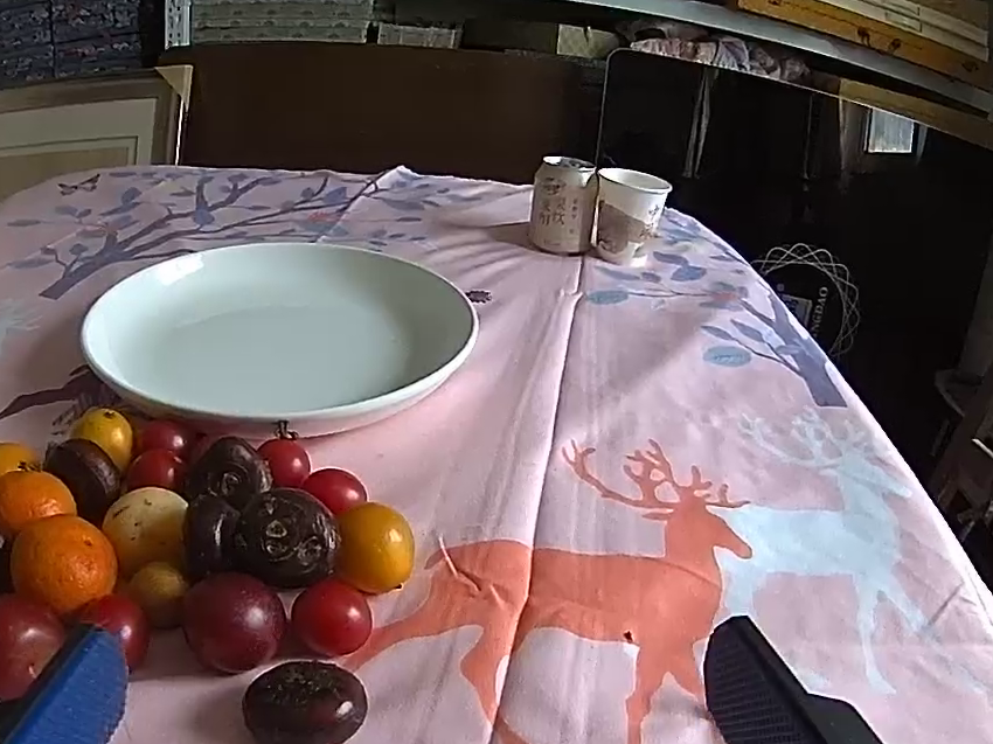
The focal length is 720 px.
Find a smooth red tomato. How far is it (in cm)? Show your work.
Pixel: (333, 621)
Edges: (295, 600), (368, 637)
Size in pixels = √((368 - 295)² + (637 - 600)²) = 82 px
True size ≈ 3.1 cm
Distance from the camera = focal length × true size / size in pixels = 720 × 3.1 / 82 = 27.2 cm
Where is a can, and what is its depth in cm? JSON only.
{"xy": [567, 185], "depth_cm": 66.1}
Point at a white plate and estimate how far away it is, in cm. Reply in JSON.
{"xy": [242, 338], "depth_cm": 49.0}
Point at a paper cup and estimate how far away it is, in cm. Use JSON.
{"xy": [632, 200], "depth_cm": 64.2}
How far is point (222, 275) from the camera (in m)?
0.536
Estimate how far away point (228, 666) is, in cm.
24.9
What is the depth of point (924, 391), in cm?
139.0
